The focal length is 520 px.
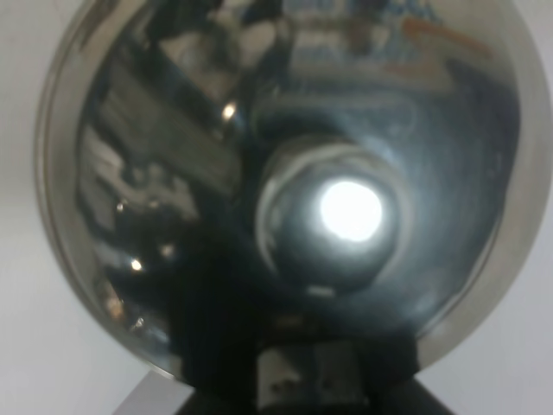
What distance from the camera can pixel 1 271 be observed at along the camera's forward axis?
0.776ft

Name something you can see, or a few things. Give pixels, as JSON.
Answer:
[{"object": "stainless steel teapot", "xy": [286, 191]}]
